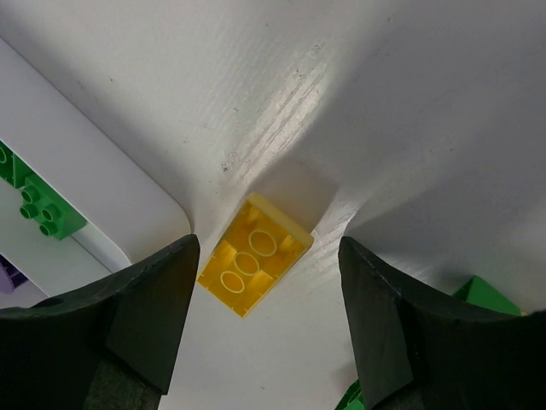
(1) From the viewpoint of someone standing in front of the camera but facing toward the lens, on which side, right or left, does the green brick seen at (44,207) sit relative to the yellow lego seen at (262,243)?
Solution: Right.
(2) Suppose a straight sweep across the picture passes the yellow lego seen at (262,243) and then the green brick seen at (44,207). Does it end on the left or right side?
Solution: Left.
